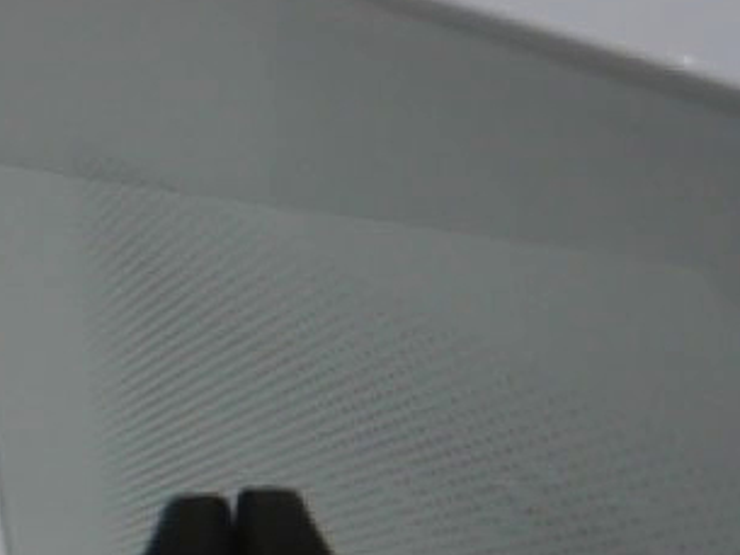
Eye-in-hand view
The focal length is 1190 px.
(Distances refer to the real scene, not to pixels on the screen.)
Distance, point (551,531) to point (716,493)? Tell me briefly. About 0.028 meters, straight-line.
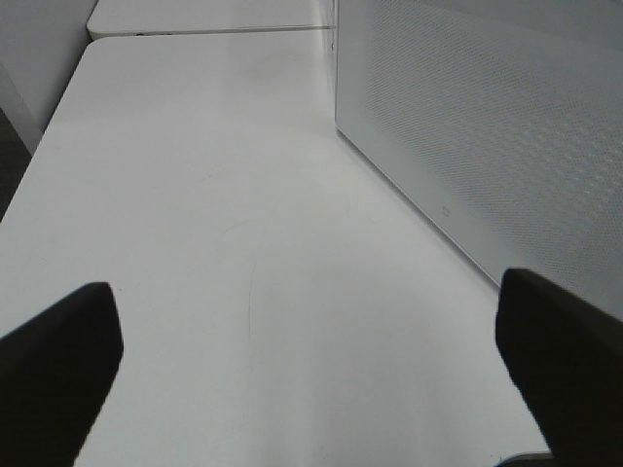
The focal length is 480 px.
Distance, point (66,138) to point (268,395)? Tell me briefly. About 0.387 meters, straight-line.
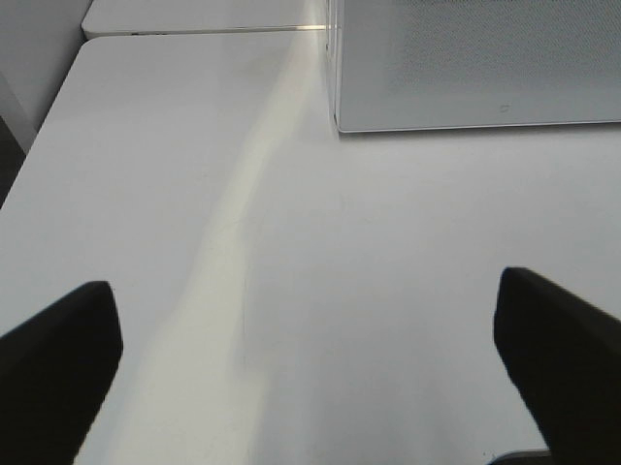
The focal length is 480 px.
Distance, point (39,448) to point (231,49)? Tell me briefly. About 0.644 meters, straight-line.
